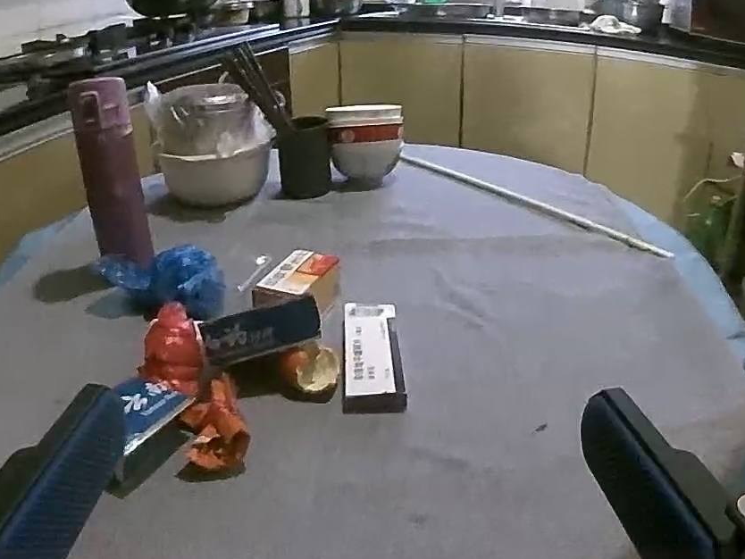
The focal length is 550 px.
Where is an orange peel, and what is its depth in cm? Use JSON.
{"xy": [312, 371], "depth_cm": 42.3}
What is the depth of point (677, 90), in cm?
145.6
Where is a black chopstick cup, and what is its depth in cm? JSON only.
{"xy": [305, 156], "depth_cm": 76.3}
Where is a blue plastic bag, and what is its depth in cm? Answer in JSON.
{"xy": [179, 278], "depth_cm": 48.6}
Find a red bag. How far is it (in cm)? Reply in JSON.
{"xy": [172, 343], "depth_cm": 39.4}
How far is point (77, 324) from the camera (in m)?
0.50
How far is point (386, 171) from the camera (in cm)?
80.9
